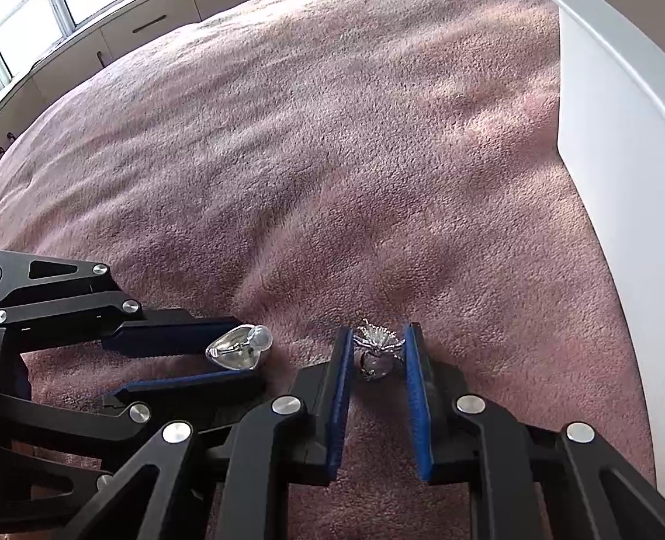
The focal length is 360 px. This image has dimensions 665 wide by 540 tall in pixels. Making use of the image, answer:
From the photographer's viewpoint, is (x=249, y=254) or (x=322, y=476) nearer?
(x=322, y=476)

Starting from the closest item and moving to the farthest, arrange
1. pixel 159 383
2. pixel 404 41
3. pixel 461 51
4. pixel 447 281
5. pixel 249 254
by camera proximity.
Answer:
pixel 159 383 < pixel 447 281 < pixel 249 254 < pixel 461 51 < pixel 404 41

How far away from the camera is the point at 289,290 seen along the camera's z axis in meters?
0.15

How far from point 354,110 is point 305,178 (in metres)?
0.05

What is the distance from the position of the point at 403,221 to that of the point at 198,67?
225 mm

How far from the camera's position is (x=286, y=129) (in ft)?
0.63

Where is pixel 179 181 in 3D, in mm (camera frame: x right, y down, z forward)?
(-89, -48, 188)

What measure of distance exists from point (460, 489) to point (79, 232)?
0.781 feet

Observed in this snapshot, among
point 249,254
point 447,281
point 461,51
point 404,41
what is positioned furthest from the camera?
point 404,41

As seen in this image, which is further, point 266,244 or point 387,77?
point 387,77

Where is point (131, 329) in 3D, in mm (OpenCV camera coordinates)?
(-78, 24, 123)

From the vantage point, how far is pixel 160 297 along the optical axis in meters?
0.15

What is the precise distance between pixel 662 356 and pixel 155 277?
207 millimetres

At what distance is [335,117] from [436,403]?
158mm

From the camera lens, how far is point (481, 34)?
17.9 centimetres

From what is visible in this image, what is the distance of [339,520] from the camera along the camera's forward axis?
0.321 ft

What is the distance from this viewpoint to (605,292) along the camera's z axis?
0.11m

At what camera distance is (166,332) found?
129 millimetres

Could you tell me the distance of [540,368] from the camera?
109 mm

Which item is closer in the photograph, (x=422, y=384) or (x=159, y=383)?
(x=422, y=384)

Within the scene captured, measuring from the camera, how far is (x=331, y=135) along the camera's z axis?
17.9cm

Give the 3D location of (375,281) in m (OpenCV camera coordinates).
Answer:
(0.017, 0.004, 0.140)

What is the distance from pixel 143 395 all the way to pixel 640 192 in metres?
0.17
